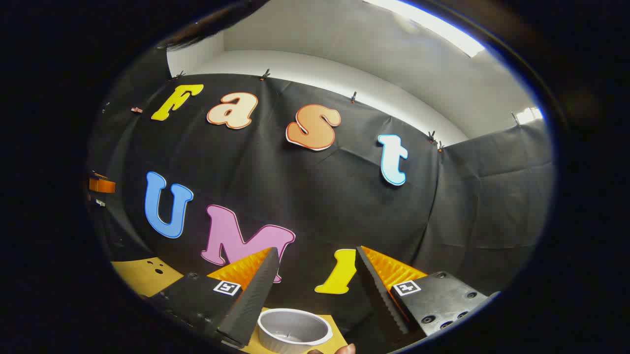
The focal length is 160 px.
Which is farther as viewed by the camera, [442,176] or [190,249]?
[442,176]

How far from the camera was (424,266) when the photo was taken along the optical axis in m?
0.614

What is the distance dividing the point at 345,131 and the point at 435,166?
0.647m

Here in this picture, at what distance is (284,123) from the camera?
0.626m

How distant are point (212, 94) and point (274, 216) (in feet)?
2.307

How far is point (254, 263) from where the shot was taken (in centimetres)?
10.1

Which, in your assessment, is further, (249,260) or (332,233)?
(332,233)

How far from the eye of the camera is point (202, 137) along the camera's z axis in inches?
18.99

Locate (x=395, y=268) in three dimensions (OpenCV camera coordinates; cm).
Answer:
(5.8, 7.2, 8.7)

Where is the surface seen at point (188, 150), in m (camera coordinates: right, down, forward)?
(-0.492, -0.132, 0.451)

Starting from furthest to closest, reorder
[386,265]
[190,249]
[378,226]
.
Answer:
[378,226] > [190,249] > [386,265]

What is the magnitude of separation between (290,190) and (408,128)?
0.823m

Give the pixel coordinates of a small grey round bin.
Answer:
[294, 330]

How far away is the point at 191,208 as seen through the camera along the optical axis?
0.444 meters

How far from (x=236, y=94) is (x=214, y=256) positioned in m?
0.797

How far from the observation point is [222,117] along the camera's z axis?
526 millimetres

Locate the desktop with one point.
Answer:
(337,341)

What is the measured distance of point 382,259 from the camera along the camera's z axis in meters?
0.105

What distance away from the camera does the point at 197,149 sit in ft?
1.543
